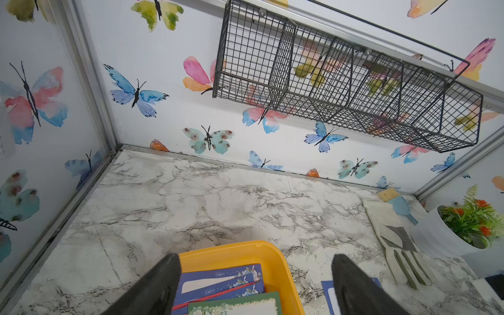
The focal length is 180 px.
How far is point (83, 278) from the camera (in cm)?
30.6
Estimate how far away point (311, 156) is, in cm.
62.1
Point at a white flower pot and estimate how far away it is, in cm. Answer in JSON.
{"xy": [436, 240], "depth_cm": 51.5}
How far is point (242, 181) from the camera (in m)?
0.549
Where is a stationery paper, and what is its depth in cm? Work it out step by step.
Pixel: (263, 304)
Endpoints: (189, 303), (280, 303)
Size in pixels = 280 − 189 = 91 px
True size ≈ 16.6 cm
Depth = focal length × true size ÷ size in pixels = 180 × 16.6 ÷ 91 = 32.8 cm
